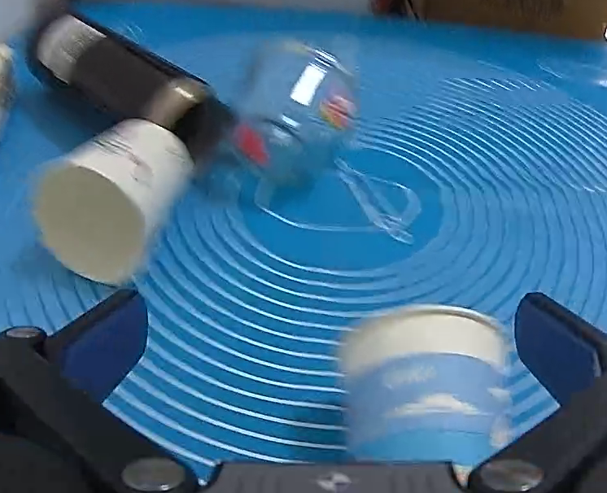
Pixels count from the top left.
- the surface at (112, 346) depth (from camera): 127 mm
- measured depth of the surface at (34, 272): 322 mm
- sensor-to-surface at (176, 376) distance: 279 mm
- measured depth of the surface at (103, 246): 306 mm
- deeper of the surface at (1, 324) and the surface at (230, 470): the surface at (1, 324)
